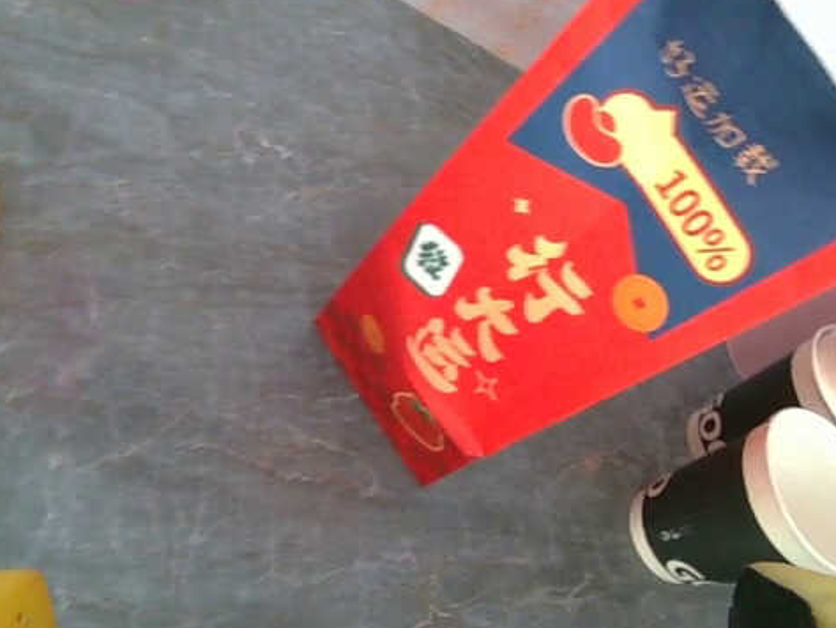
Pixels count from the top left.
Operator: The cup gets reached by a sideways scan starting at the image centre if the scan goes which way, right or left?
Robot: right
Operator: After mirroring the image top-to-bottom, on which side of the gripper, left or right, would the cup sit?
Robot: right
